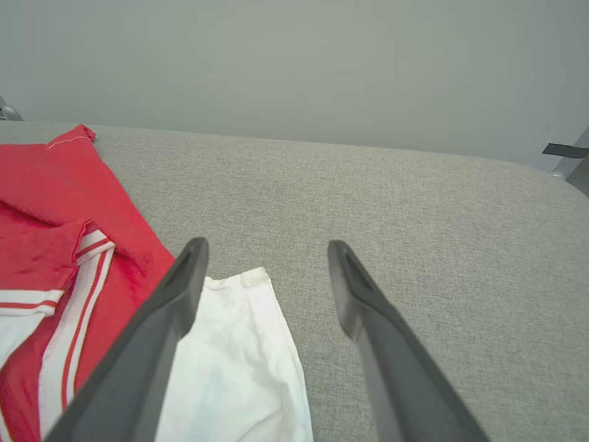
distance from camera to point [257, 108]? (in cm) Approximately 54.5 cm.
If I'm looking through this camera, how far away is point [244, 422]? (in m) Maybe 0.161 m.
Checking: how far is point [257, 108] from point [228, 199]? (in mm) Just about 322 mm.
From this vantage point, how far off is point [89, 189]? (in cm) 25.3 cm from the camera.
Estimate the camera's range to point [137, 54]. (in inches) Looks like 19.8 in.
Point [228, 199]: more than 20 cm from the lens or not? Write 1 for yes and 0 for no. 1
